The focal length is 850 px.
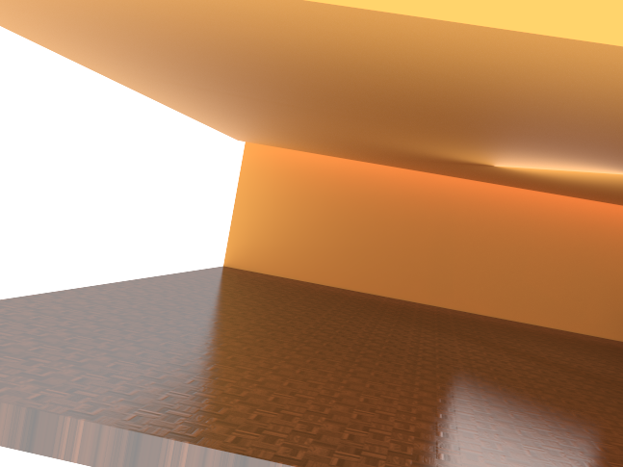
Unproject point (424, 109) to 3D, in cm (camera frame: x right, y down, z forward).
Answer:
(72, -79, 542)

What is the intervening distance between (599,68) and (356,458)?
1848 mm

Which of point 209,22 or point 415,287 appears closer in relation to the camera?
point 209,22

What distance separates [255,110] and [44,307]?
2527 millimetres

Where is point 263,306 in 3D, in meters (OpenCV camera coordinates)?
(-0.45, 0.68, 7.97)

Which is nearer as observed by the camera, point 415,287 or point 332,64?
point 332,64

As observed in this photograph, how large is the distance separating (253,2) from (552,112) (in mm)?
2040

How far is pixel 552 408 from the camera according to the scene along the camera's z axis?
532 centimetres

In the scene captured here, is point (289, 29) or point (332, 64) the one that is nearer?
point (289, 29)

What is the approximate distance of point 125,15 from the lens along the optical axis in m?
4.11

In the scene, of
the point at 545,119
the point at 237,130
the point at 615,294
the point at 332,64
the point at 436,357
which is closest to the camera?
the point at 332,64

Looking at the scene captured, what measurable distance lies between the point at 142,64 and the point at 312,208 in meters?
6.09

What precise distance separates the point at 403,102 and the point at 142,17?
1.85 metres

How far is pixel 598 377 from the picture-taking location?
713 centimetres

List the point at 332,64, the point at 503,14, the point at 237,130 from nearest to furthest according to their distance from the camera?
the point at 503,14 < the point at 332,64 < the point at 237,130

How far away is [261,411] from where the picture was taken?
155 inches

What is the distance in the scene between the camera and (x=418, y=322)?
9029mm

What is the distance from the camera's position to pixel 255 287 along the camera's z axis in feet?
31.7

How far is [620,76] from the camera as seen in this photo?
3493 mm

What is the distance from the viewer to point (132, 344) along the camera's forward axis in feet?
16.4

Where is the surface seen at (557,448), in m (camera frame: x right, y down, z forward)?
(1.22, 1.07, 4.25)

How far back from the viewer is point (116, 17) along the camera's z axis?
13.8 ft

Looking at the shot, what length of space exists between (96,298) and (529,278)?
6.48m
